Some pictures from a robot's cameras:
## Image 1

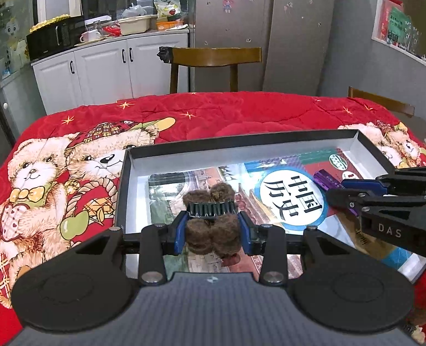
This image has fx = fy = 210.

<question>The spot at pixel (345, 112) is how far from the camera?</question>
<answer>roughly 36.9 cm</answer>
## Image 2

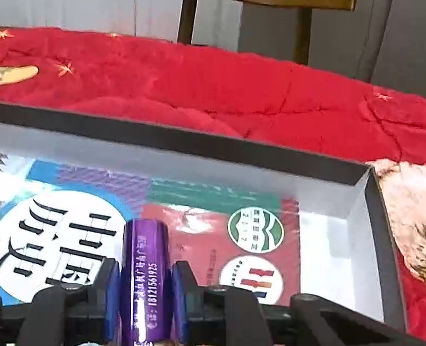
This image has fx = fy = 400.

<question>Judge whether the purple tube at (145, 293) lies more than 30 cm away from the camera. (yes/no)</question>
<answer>no</answer>
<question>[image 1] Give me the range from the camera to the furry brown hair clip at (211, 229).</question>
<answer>roughly 14.0 cm</answer>
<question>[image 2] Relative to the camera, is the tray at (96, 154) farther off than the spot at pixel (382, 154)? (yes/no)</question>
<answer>no</answer>
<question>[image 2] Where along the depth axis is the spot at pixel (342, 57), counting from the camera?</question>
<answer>roughly 119.5 cm</answer>
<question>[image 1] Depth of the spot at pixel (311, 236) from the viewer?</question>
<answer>roughly 8.9 cm</answer>
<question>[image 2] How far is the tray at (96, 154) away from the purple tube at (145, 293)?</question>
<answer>roughly 10.9 cm</answer>
